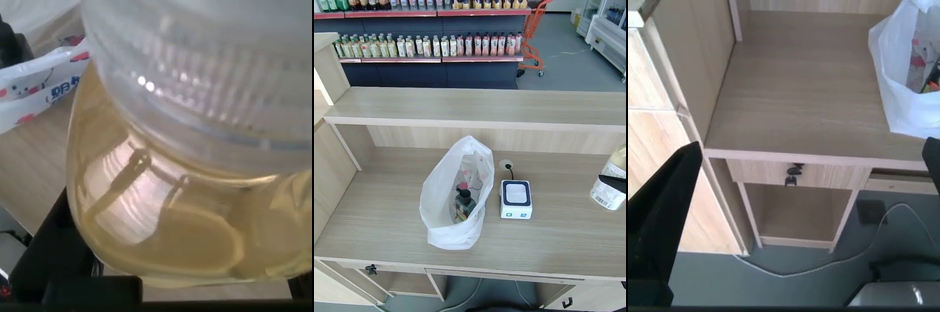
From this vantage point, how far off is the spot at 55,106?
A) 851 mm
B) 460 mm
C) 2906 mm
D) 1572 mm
B
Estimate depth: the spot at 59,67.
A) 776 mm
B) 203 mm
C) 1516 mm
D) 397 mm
D
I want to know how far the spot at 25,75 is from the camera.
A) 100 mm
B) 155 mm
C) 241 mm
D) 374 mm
D
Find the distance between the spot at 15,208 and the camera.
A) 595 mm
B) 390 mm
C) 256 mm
B
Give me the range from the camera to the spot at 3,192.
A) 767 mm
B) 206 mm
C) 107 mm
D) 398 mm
D
